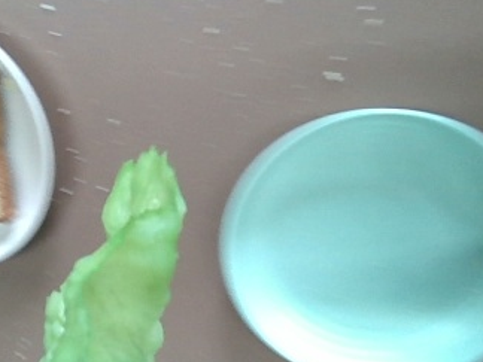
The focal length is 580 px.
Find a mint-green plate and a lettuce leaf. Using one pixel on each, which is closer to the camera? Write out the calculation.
Mint-green plate: at (388, 234), depth ≈ 38.5 cm
Lettuce leaf: at (103, 316), depth ≈ 14.1 cm
Compare the depths: 14.1 < 38.5
Closer: lettuce leaf
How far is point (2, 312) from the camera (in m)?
0.50
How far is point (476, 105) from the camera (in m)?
0.35
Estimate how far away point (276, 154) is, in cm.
35.8
